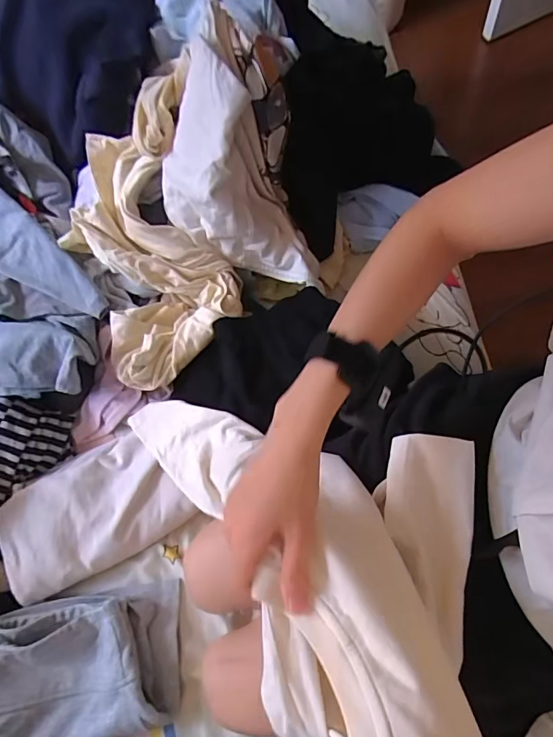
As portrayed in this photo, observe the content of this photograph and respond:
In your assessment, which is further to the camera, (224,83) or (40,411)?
(40,411)

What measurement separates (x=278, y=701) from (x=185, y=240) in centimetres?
52.2

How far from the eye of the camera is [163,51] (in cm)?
68.6

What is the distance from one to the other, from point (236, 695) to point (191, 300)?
48.5 cm

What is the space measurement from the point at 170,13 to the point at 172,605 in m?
0.769

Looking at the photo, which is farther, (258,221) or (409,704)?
(258,221)

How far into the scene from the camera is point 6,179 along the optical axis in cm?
67.0

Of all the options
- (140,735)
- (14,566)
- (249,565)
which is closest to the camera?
(249,565)

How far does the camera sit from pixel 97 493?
22.44 inches

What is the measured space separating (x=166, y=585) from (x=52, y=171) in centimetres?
56.3

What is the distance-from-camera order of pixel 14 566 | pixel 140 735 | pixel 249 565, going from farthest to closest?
pixel 14 566, pixel 140 735, pixel 249 565

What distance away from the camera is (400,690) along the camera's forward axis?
23.4 centimetres

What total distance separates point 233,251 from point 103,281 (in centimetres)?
17.6

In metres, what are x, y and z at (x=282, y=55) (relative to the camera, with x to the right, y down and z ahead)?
(0.020, -0.419, 0.675)

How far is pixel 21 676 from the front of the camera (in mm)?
493

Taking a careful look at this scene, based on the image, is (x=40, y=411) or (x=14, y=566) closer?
(x=14, y=566)

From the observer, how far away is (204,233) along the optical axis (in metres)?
0.631

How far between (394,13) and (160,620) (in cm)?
207.4

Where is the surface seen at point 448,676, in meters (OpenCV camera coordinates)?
(0.129, 0.233, 0.290)

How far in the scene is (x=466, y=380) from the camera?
0.495 m

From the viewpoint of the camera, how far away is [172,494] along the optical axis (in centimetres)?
55.2

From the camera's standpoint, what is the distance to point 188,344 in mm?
591

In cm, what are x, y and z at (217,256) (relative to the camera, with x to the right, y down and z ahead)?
(-6.8, -14.0, 62.9)
